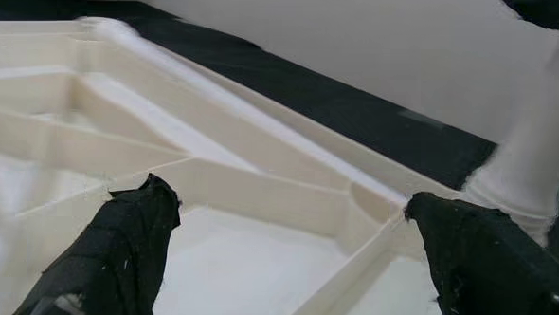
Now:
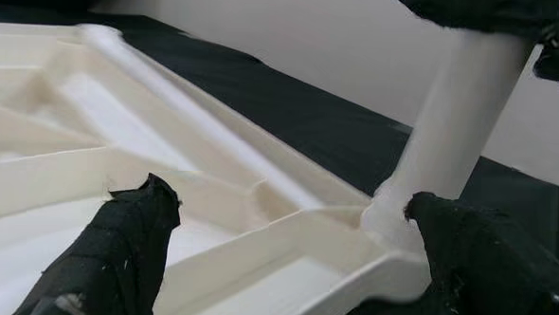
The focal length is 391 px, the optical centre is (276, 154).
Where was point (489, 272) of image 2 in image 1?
on the gripper
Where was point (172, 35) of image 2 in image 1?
[171, 22]
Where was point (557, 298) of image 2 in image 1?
on the gripper
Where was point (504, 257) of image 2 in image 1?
on the gripper
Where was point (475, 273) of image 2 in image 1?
on the gripper
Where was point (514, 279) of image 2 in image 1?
on the gripper
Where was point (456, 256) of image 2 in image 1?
on the gripper
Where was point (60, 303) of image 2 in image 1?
on the gripper
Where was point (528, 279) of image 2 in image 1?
on the gripper
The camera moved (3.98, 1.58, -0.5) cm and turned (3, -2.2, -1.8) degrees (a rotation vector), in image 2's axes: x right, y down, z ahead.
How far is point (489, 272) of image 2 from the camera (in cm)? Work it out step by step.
In image 1: it moves with the camera, so can't triangulate
Depth ≈ 7.2 cm
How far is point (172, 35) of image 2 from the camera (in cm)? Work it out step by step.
In image 1: (171, 22)
Lens distortion: small
Without the rotation = (171, 22) rotated by (-3, 2.2, 1.8) degrees = (192, 43)
Shift in x = 192 - 172 = 20 px
Pixels from centre = 192 - 276 = -84 px
Depth = (focal length × move right - pixels from centre × move ahead) / shift = (391 × 3.98 - (-84) × (-0.5)) / 20 = (1556.18 - 42) / 20 = 1514.18 / 20 = 75.7 cm
